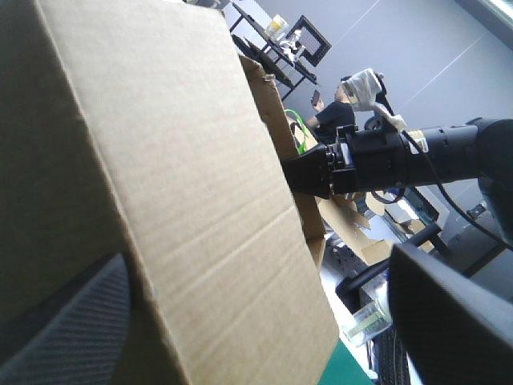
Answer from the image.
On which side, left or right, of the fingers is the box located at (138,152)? Left.
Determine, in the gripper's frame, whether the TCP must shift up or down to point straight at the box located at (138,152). Up.
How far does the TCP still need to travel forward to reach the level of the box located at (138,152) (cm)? About 2.3 cm.
